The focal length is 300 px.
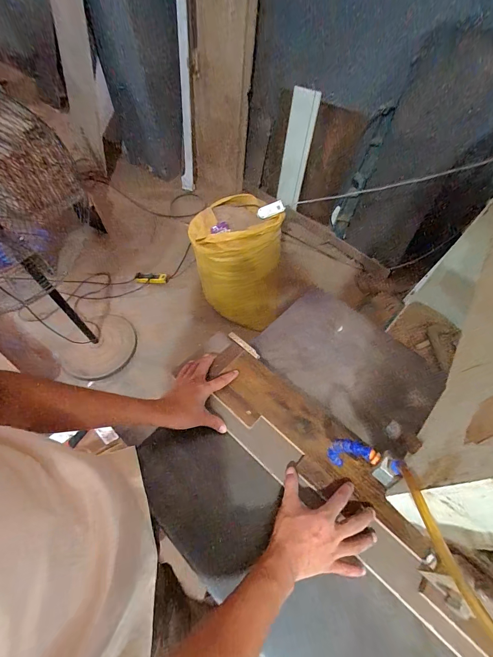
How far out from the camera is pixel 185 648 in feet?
0.980

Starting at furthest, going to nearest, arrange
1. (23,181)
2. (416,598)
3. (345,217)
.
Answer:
(345,217) > (23,181) > (416,598)

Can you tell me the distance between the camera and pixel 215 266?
1.413m

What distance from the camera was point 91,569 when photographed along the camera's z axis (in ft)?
0.951

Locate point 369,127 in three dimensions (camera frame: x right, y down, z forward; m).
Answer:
(0.639, -1.044, 1.561)

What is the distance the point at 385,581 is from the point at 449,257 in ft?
2.946

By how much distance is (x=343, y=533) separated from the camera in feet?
1.402

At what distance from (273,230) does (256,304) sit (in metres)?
0.446

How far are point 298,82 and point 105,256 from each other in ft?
4.605

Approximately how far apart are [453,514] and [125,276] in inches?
75.81

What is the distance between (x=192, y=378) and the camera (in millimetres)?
555

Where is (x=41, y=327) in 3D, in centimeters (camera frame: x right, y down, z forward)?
(-110.1, -0.3, 162.1)

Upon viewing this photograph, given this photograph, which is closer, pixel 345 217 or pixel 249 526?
pixel 249 526

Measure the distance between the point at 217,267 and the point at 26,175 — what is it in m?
1.145

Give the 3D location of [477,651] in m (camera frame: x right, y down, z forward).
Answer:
(0.308, 0.430, 0.401)

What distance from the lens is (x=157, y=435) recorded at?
1.799ft

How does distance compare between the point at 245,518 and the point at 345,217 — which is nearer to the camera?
the point at 245,518

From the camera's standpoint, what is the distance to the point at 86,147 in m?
1.977

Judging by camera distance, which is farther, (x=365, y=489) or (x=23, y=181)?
(x=23, y=181)

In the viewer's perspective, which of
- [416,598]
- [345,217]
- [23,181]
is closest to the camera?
[416,598]

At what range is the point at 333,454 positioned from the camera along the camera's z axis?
1.420 feet

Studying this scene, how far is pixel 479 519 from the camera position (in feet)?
0.779

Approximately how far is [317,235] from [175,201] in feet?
3.672
